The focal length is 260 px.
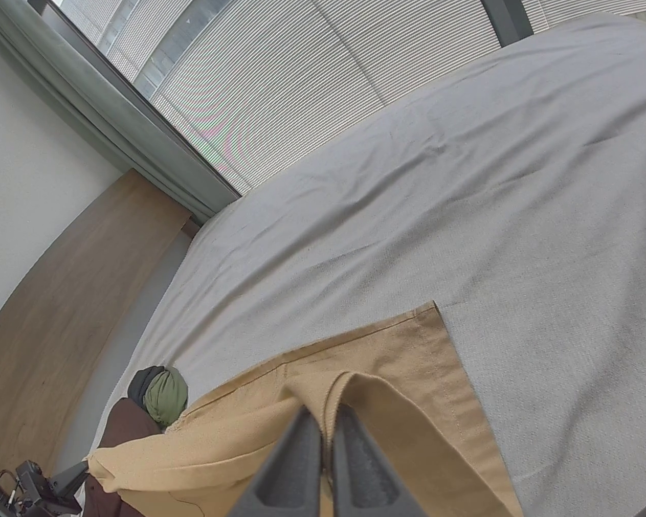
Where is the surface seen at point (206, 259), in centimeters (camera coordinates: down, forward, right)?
(0.2, 88.3, -40.6)

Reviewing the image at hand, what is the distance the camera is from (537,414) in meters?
0.14

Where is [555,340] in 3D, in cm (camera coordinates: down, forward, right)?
(6.5, 16.4, 18.6)

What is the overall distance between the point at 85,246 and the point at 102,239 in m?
0.08

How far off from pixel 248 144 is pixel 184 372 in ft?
3.23

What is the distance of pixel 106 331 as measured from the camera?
794mm

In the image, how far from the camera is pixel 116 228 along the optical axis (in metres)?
0.96

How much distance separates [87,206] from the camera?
88.3cm

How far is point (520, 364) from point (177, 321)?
783 mm

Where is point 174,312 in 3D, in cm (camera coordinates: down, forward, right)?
(16.7, 75.3, -46.5)

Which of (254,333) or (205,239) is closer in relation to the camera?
(254,333)

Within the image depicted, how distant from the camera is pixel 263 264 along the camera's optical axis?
54.8 cm

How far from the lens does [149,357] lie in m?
0.66

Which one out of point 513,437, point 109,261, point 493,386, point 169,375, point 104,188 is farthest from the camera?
point 104,188

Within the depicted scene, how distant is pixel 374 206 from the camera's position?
45.1cm

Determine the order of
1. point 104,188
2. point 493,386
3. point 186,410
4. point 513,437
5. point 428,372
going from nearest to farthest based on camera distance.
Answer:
point 513,437, point 493,386, point 428,372, point 186,410, point 104,188

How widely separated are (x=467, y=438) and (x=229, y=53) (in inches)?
49.91

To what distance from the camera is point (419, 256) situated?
1.036ft

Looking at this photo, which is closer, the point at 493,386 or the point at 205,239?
the point at 493,386

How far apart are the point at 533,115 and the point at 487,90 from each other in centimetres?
20.2

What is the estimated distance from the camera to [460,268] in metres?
0.27

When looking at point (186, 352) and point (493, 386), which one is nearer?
point (493, 386)

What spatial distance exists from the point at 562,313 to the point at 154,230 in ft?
4.47
